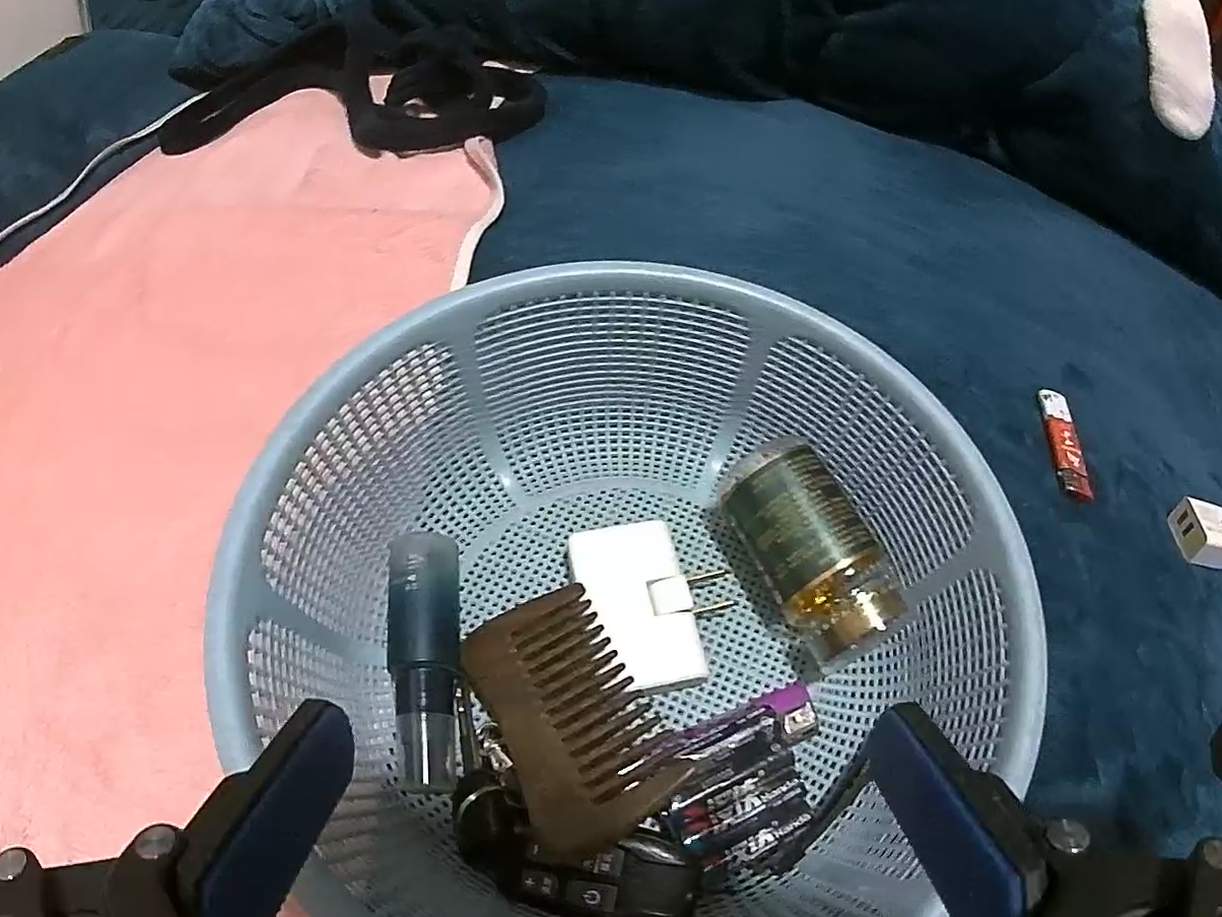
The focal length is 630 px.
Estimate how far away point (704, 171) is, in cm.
42.2
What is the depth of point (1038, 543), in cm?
26.8
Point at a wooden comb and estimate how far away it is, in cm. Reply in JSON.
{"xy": [582, 717], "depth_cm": 19.1}
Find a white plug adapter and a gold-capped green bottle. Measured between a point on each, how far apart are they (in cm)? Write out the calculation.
White plug adapter: at (637, 605), depth ≈ 22.1 cm
Gold-capped green bottle: at (810, 554), depth ≈ 20.9 cm
Gap in the image plane ≈ 6.2 cm
Depth gap = 22.1 - 20.9 = 1.2 cm
Straight-line distance = √(gap in the image plane² + depth gap²) = √(6.2² + 1.2²) = 6.3 cm
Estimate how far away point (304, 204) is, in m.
0.358
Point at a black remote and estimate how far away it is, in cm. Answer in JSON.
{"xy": [592, 885], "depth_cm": 16.8}
